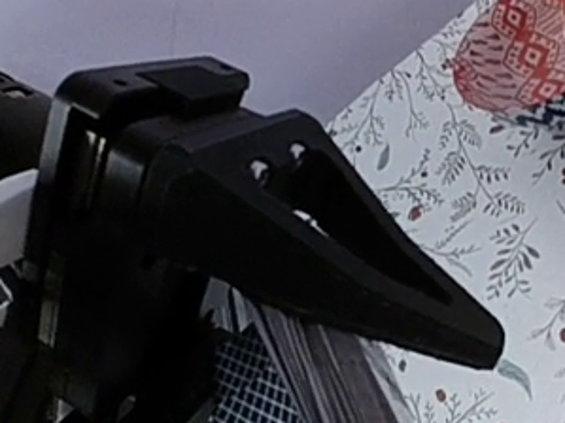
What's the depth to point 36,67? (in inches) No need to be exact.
The depth of point 36,67 is 22 inches.
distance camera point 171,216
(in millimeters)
Point 171,216 is at a depth of 116 millimeters.
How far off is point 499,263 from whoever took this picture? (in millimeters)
Point 499,263 lies at roughly 357 millimeters from the camera.
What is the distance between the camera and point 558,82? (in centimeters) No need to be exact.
The distance between the lens and point 558,82 is 38 centimeters.
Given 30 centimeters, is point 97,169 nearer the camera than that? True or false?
True.
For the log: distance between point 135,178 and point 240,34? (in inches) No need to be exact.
Between point 135,178 and point 240,34, the distance is 19 inches.
